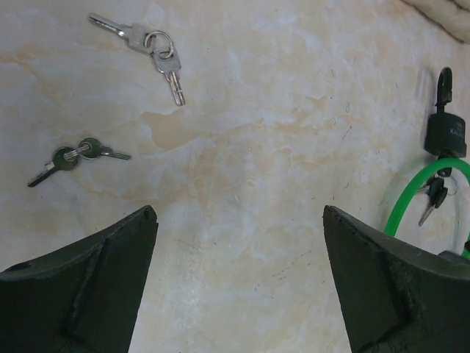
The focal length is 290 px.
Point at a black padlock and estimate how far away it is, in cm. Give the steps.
Location: (444, 141)
Edge pixels: (445, 68), (445, 157)
Apparent span = 157 − 68 = 89 px
True span ≈ 11.0 cm
Depth = focal length × true span / apparent span = 290 × 11.0 / 89 = 35.8 cm
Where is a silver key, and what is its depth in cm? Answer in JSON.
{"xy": [134, 33], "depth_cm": 19.1}
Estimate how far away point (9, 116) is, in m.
0.16
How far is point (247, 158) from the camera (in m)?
0.24
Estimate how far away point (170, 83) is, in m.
0.20
